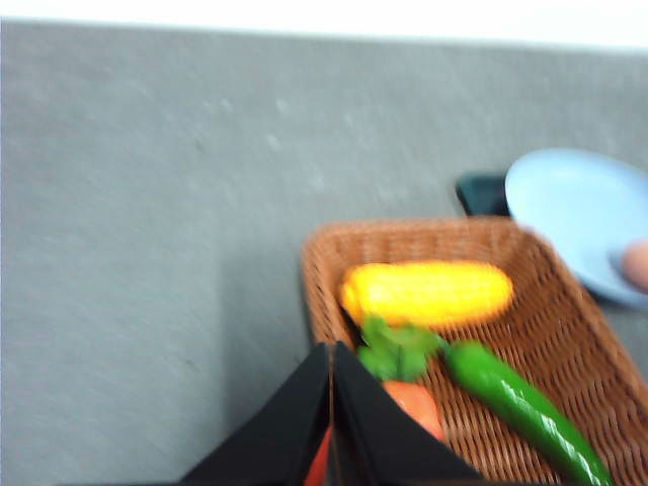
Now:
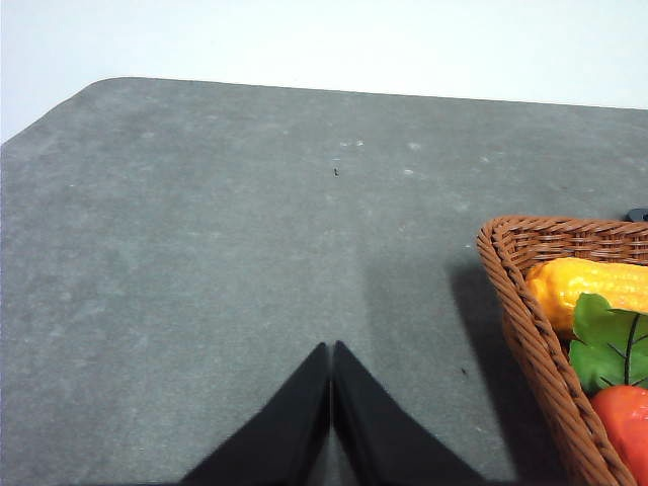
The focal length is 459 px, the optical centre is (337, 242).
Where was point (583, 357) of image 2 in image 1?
[370, 358]
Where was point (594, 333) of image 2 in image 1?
[377, 342]
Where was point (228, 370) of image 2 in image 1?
[90, 386]
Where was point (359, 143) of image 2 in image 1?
[225, 103]
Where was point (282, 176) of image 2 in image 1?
[142, 155]
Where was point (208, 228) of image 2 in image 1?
[64, 231]
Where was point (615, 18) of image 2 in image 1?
out of view
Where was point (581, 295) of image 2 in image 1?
[366, 312]
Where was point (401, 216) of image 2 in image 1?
[260, 196]
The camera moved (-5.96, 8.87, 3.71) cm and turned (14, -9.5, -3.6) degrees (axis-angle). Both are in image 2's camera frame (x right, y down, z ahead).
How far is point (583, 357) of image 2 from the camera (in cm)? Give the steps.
Same point in image 1: (370, 358)
Lens distortion: small
Without the rotation = (370, 358) rotated by (-14, 9.5, 3.6) degrees = (444, 498)
Disparity in y = 498 − 357 = 141 px
Pixels from centre = 498 − 242 = 256 px
Depth = (focal length × move down − pixels from centre × move ahead) ÷ disparity = (459 × 8.87 − 256 × 3.71) ÷ 141 = (4071.33 − 949.76) ÷ 141 = 3121.57 ÷ 141 = 22.1 cm
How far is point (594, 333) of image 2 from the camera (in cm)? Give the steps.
Same point in image 1: (377, 342)
Lens distortion: small
Without the rotation = (377, 342) rotated by (-14, 9.5, 3.6) degrees = (452, 479)
Disparity in y = 479 − 333 = 146 px
Pixels from centre = 479 − 242 = 237 px
Depth = (focal length × move down − pixels from centre × move ahead) ÷ disparity = (459 × 8.87 − 237 × 3.71) ÷ 146 = (4071.33 − 879.27) ÷ 146 = 3192.06 ÷ 146 = 21.9 cm
